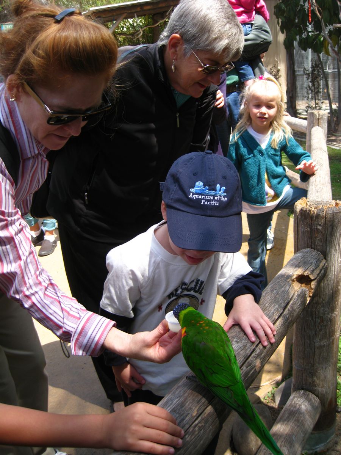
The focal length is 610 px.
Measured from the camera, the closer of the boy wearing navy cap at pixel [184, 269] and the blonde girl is the boy wearing navy cap.
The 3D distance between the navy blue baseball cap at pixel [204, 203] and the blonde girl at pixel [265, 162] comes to 3.4 feet.
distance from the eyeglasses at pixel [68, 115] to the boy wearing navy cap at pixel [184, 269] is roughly 1.4 feet
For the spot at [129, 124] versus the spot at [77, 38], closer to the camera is the spot at [77, 38].
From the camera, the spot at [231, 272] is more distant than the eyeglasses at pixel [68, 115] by 0.6 feet.
